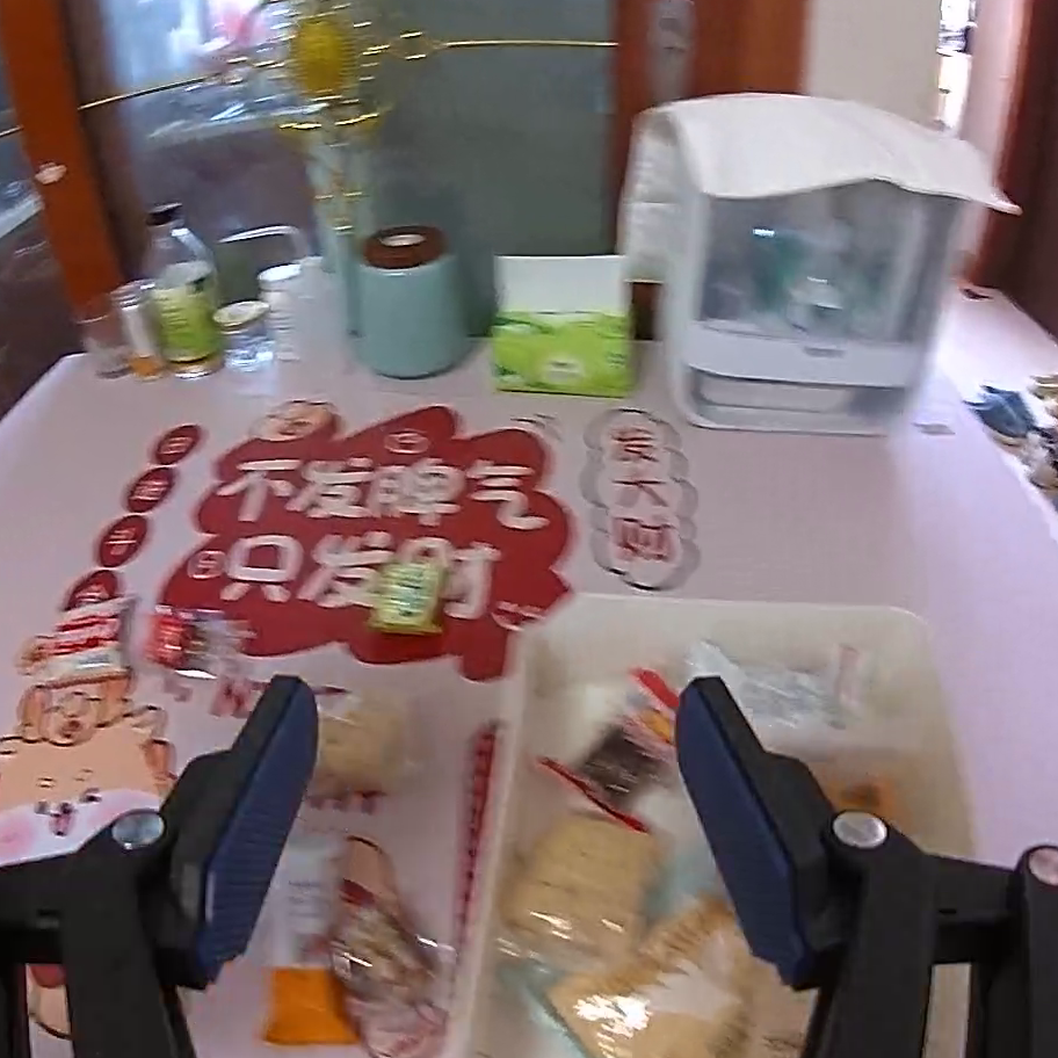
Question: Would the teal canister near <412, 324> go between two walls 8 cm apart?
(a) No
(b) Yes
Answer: (a) No

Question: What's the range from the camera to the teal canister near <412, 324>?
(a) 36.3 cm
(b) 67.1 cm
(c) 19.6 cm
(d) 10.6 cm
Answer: (b) 67.1 cm

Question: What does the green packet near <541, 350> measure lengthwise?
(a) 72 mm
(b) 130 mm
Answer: (b) 130 mm

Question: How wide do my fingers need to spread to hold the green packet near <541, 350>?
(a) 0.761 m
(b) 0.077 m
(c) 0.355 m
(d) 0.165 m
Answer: (b) 0.077 m

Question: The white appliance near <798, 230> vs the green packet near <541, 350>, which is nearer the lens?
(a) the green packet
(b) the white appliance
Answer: (b) the white appliance

